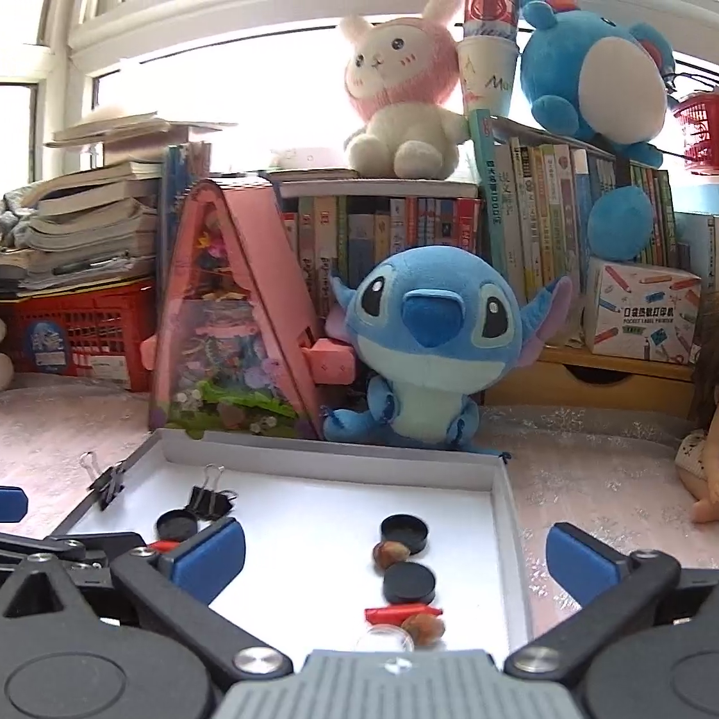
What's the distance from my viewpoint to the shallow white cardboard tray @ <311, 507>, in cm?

36.0

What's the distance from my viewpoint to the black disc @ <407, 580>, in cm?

28.3

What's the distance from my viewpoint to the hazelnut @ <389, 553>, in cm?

29.8

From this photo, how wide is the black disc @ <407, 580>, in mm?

32

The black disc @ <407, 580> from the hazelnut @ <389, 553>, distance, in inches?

0.9

